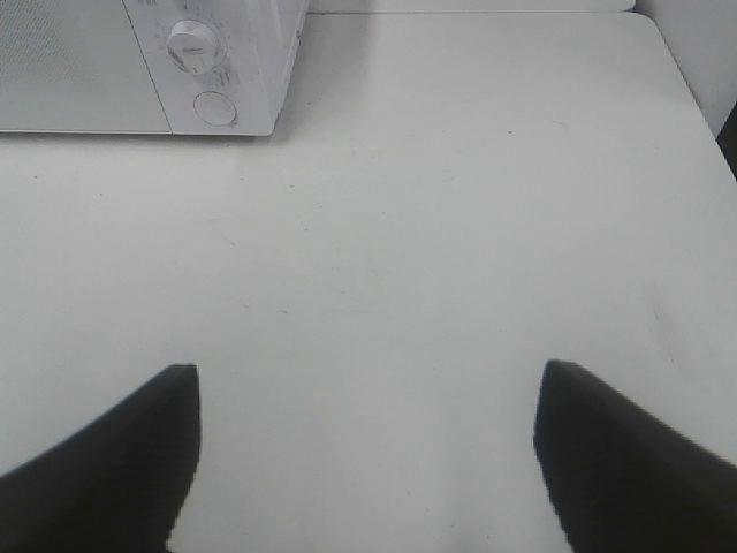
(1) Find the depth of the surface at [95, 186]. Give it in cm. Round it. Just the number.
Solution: 51
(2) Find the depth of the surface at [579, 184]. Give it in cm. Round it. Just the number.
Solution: 50
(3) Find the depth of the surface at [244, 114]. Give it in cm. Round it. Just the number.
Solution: 51
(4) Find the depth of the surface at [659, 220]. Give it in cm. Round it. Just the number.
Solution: 47
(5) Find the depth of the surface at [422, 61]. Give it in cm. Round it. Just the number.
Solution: 62
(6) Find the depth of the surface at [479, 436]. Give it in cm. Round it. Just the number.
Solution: 36
